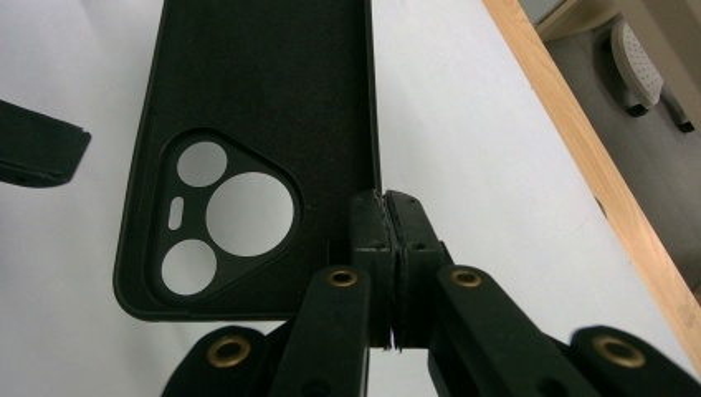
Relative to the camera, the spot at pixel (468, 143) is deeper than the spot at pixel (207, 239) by 23 cm.
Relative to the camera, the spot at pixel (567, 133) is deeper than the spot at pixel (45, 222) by 22 cm.
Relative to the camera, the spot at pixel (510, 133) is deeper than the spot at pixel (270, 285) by 25 cm.
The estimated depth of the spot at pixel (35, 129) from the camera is 11 cm.
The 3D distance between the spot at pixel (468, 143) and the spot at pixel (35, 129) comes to 30 cm.
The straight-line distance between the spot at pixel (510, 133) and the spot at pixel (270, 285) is 32 cm.
